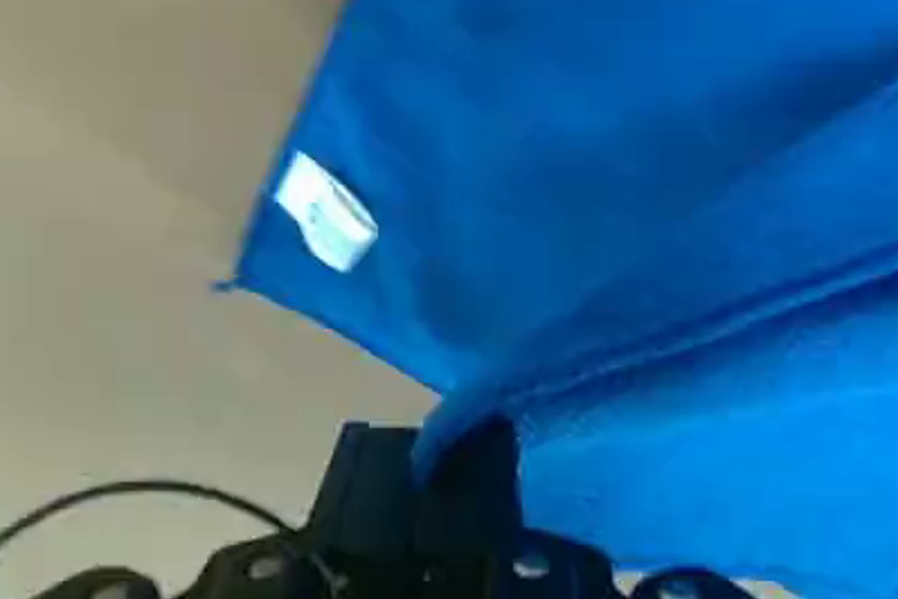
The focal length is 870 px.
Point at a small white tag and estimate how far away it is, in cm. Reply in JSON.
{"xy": [338, 230], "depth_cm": 28.3}
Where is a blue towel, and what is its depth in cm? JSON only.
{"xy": [755, 93], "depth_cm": 24.2}
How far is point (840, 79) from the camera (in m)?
0.237
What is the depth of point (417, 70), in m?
0.255
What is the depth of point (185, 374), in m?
0.322
